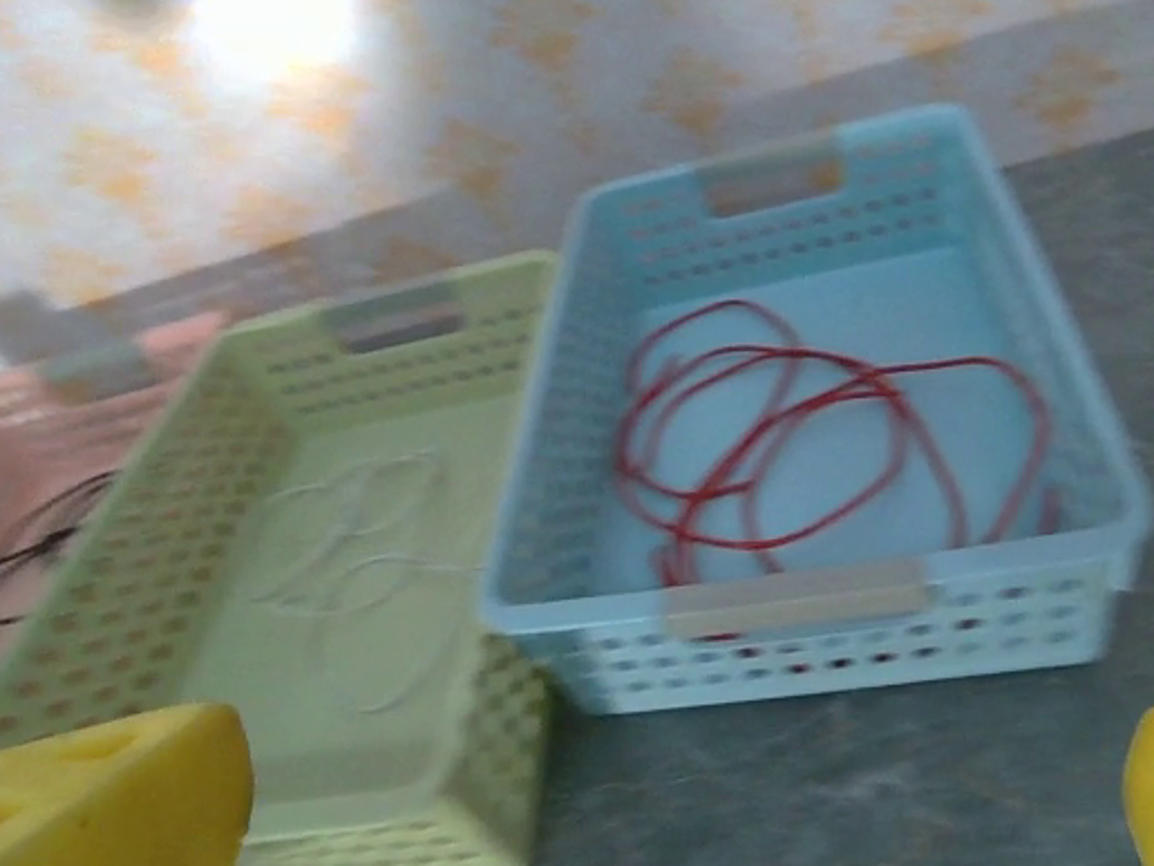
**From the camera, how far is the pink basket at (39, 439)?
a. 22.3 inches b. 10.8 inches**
a

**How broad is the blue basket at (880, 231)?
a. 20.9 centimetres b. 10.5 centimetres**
a

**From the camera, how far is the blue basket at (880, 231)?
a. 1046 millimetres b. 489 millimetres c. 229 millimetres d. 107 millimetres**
b

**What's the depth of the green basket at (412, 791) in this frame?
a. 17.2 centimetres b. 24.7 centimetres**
b

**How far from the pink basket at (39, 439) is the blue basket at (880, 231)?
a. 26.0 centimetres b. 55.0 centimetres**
b

